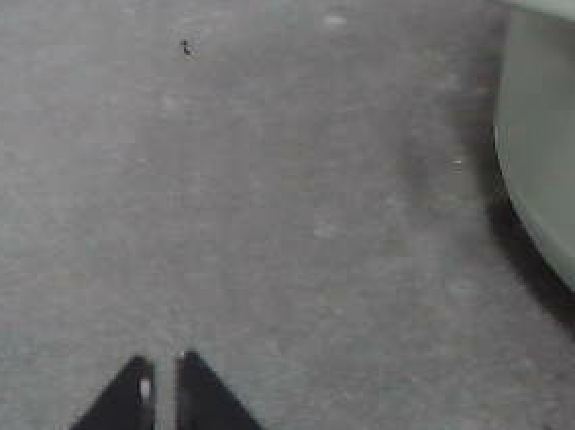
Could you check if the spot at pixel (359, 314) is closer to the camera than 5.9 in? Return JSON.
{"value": false}
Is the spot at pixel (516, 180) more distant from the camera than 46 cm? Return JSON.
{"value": false}
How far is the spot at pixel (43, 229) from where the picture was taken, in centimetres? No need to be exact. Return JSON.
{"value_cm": 35}
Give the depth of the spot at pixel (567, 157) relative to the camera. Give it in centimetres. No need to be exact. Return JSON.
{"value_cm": 25}
